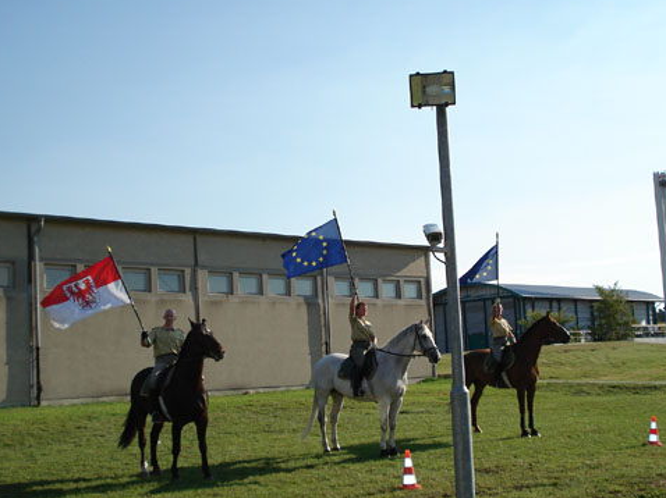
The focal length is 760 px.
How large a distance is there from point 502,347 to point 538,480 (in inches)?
273

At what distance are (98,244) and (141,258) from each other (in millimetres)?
1828

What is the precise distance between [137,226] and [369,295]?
1259cm

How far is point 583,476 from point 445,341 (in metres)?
61.0

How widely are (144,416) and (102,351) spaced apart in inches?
630

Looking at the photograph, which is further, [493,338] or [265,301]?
[265,301]

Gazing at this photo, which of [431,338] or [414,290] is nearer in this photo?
[431,338]

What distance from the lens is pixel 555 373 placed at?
39.9 meters

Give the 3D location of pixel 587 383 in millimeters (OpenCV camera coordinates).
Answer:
(11033, 5836, 32713)

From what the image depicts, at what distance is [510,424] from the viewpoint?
63.6 ft

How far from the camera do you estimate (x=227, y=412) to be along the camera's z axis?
23.7 meters

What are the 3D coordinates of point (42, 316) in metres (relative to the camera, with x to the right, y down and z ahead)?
(-10.59, 2.47, 27.75)

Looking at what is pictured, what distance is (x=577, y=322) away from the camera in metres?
74.0

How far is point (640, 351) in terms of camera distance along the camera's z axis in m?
47.0

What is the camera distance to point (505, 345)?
18332mm

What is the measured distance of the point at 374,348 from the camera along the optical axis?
1547 centimetres

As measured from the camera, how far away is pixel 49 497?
12.1 m

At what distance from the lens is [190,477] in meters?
13.3

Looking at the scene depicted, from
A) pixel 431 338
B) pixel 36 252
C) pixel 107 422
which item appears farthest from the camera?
pixel 36 252

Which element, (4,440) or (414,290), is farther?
(414,290)

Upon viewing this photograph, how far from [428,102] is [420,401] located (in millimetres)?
19993

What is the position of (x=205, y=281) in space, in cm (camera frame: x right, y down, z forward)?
(-544, 140, 3242)

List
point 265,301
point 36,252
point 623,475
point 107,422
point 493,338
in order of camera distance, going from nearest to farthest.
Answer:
point 623,475, point 493,338, point 107,422, point 36,252, point 265,301
